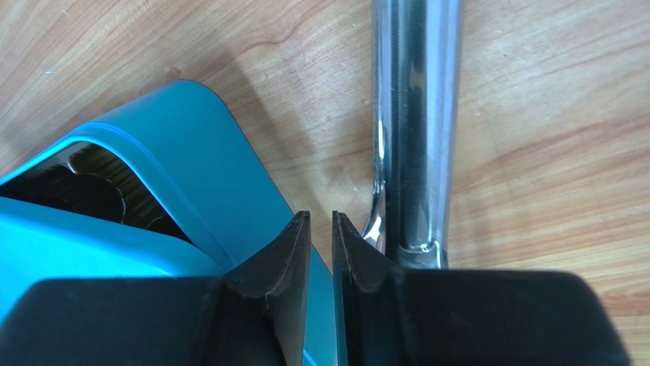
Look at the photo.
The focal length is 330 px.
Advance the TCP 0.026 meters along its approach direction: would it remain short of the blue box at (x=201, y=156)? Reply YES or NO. NO
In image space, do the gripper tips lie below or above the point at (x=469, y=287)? above
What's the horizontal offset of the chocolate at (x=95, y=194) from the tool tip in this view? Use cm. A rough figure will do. 10 centimeters to the left
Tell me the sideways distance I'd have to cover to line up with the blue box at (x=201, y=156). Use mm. 49 millimeters to the left
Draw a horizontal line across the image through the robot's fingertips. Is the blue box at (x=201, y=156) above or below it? above
